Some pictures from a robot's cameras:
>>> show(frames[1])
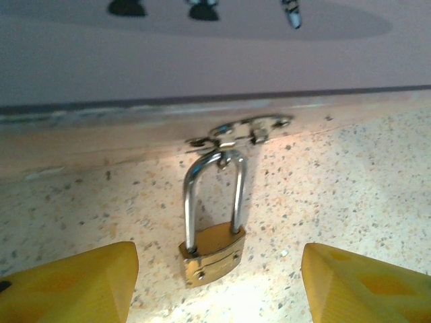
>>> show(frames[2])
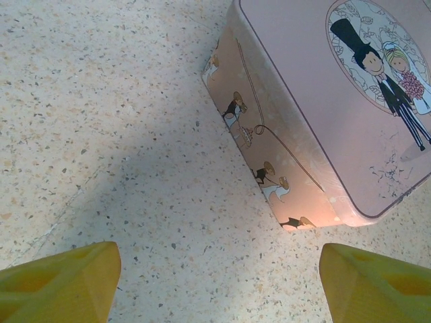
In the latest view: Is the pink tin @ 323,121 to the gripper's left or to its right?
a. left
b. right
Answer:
b
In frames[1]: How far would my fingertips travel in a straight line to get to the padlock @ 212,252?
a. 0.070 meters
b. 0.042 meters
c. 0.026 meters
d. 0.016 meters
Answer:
d
